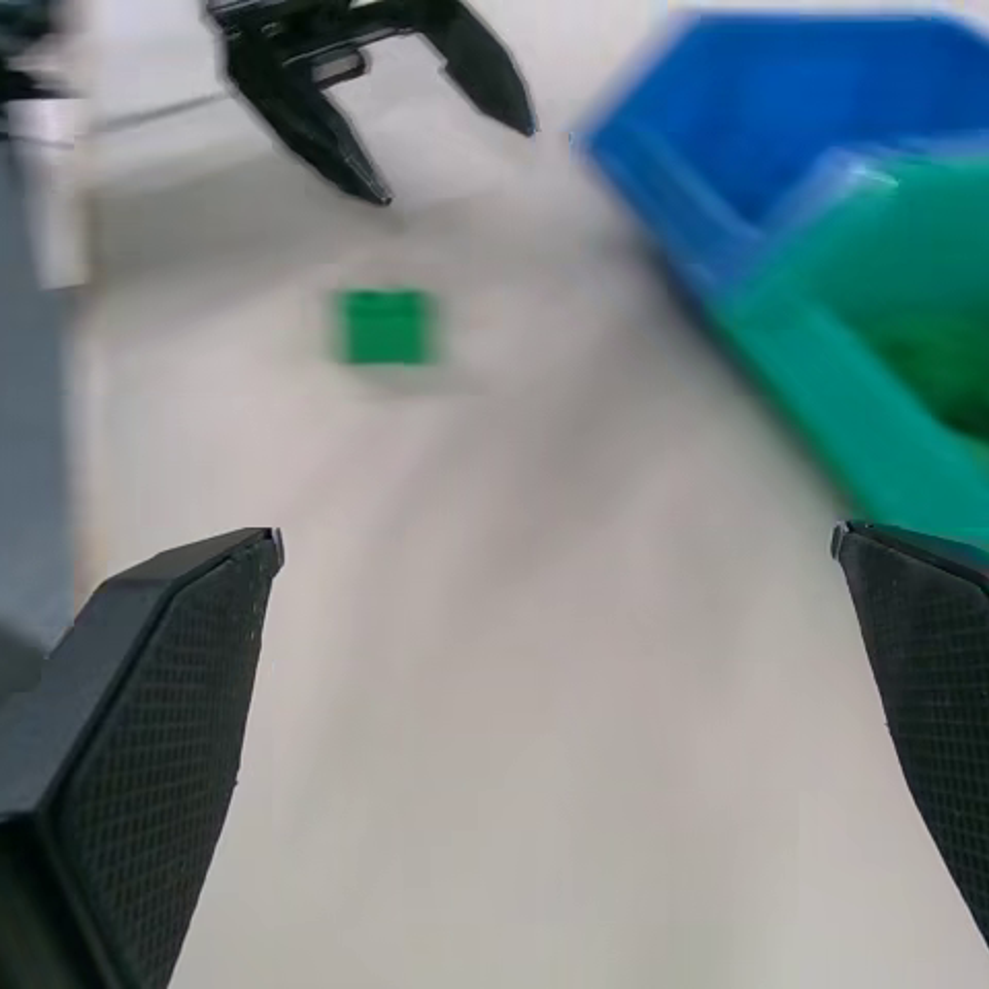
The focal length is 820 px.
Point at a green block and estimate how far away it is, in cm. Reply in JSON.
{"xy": [386, 324], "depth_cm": 27.3}
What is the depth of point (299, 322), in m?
0.29
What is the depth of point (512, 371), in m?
0.29
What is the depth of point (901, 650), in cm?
8.8
